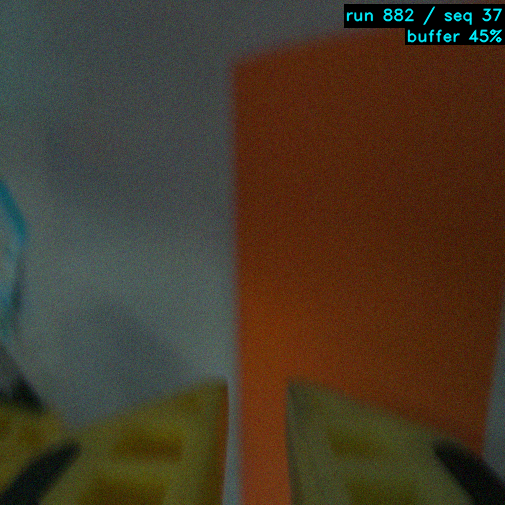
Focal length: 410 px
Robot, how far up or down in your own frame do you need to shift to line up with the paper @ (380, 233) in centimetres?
2.2 cm up relative to the gripper axis.
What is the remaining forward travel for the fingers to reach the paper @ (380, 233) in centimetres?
Around 4.4 cm forward.
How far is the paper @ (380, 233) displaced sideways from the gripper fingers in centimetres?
Just about 3.7 cm to the right.
